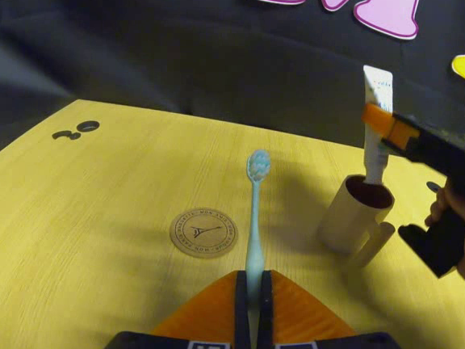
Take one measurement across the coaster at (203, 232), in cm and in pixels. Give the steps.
True size: about 8.7 cm
Opposite edges: (169, 233), (237, 233)
Apparent size = 237 - 169 = 68 px
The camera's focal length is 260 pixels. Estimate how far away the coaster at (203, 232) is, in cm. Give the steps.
Depth = focal length * true size / apparent size = 260 * 8.7 / 68 = 33.3 cm
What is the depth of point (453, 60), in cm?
41.9
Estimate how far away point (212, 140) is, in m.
0.508
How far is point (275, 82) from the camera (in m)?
0.500
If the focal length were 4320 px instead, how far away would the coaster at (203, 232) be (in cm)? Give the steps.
Depth = focal length * true size / apparent size = 4320 * 8.7 / 68 = 552.7 cm
